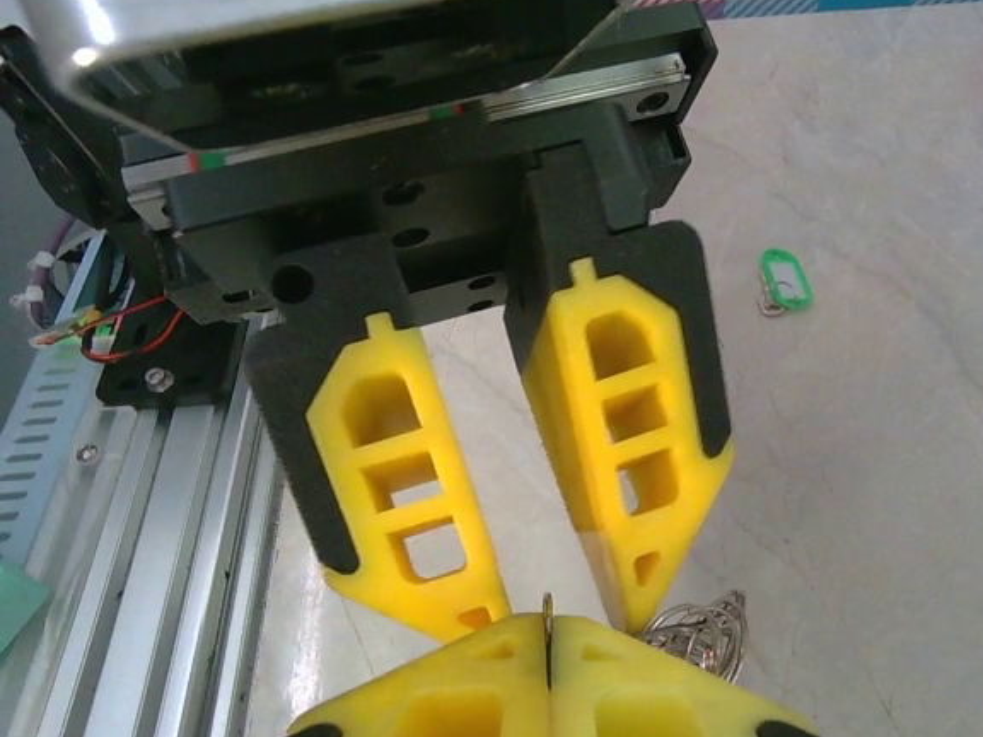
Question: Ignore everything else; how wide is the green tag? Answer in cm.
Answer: 2.6

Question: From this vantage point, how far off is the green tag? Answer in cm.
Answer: 38.4

